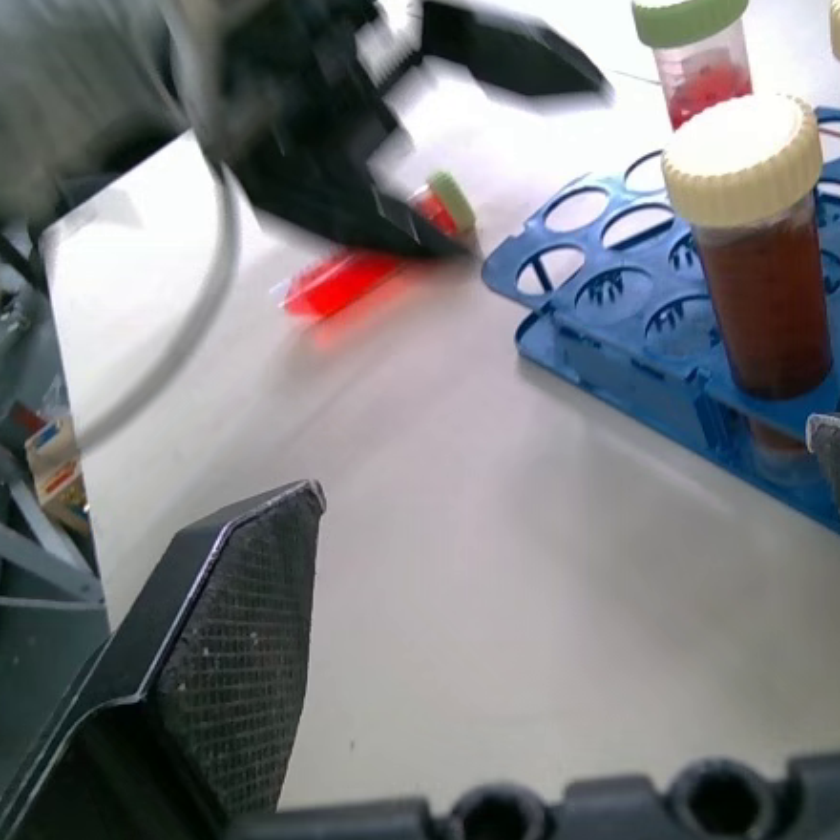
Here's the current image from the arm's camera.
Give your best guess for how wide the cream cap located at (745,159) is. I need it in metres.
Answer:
0.034 metres.
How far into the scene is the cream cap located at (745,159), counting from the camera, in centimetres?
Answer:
16.1 centimetres.
